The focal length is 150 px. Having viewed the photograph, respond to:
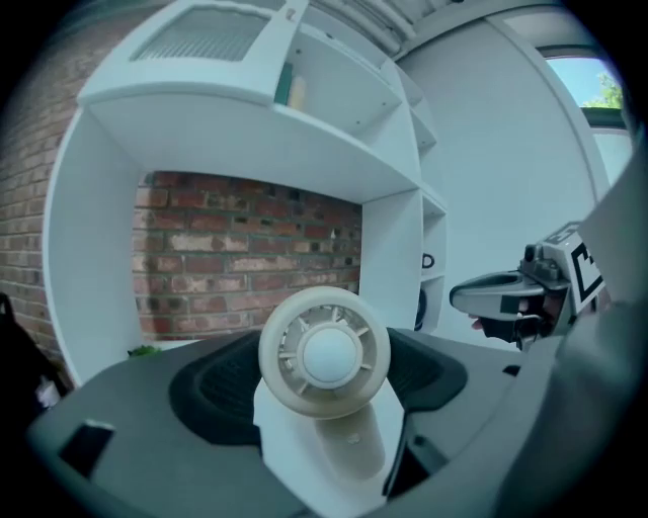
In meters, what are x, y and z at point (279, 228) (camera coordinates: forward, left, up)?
(0.503, 0.148, 0.100)

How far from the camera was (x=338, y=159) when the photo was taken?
293 mm

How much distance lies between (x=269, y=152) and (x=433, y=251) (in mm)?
692

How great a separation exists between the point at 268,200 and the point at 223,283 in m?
0.30

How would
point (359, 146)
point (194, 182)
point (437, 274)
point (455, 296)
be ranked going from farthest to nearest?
point (437, 274) → point (194, 182) → point (359, 146) → point (455, 296)

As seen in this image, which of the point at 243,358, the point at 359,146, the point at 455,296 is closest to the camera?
the point at 243,358

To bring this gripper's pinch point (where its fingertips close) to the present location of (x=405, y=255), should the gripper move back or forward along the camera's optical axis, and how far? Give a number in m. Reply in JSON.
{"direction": "forward", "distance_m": 0.318}

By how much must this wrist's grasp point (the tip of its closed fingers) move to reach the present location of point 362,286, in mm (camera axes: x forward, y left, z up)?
(468, -144, -60)

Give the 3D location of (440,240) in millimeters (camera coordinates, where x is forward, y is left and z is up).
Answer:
(556, -496, 73)

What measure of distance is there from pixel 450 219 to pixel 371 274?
0.43 m

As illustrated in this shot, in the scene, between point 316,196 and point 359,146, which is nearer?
point 359,146

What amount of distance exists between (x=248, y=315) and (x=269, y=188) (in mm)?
427

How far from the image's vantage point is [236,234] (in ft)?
1.41

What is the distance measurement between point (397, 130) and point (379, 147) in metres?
0.09

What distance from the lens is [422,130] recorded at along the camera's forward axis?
46.4 centimetres

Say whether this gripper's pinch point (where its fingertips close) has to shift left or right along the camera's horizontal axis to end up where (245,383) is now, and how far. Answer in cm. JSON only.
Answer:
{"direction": "left", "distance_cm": 4.6}

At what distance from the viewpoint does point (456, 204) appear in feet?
1.68

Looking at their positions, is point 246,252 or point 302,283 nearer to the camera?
point 246,252

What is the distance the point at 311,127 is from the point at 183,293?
0.52 meters

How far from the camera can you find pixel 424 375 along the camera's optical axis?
4.6 cm

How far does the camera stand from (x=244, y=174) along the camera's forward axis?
34.6 cm

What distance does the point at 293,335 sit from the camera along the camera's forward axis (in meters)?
0.07

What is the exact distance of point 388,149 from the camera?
0.44 meters

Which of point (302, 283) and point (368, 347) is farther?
point (302, 283)

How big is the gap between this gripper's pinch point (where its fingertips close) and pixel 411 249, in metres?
0.40

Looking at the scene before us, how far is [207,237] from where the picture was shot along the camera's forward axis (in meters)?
0.38

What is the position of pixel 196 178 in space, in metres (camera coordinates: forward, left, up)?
(0.348, 0.375, 0.235)
